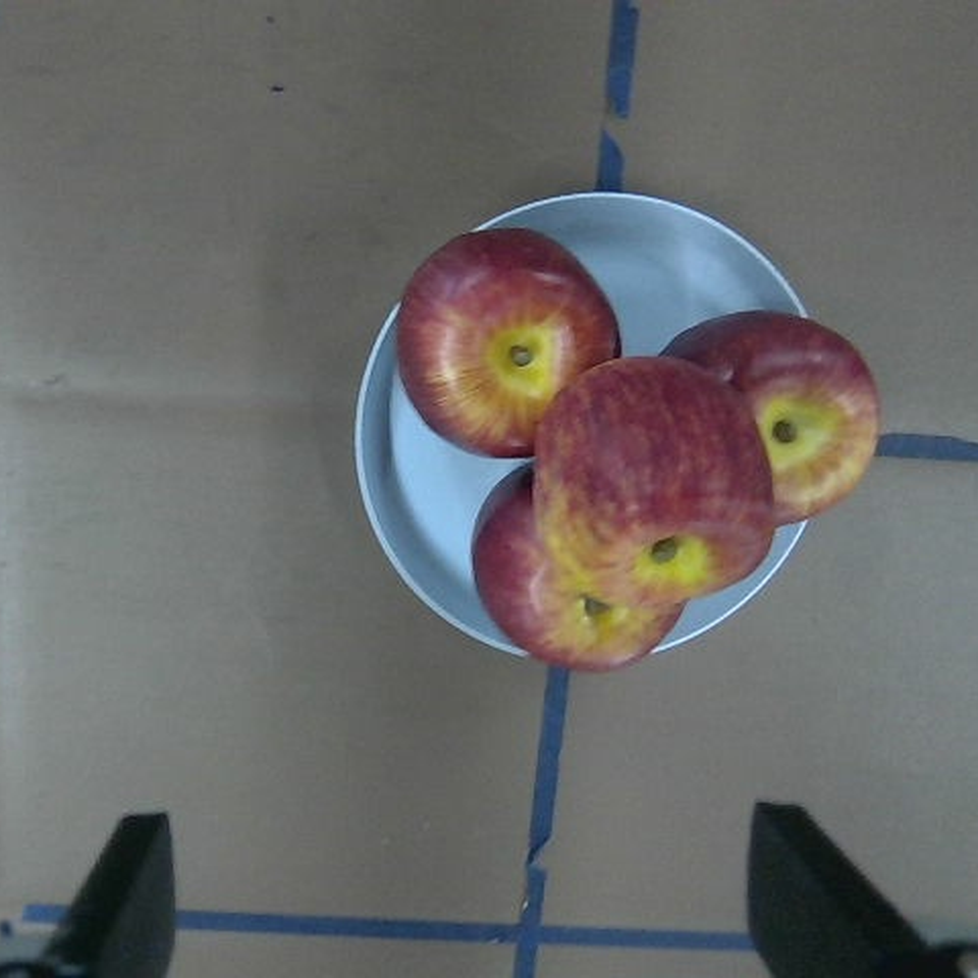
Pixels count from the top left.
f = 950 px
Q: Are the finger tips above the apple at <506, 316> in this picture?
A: no
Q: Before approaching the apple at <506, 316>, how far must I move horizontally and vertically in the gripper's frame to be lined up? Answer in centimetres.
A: right by 2.5, up by 9.8
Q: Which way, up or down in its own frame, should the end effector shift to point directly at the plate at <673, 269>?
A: up
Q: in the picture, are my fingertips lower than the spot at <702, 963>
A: no
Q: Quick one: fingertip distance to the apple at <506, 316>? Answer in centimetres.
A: 18.2
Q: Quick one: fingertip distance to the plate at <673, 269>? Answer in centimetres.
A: 26.7
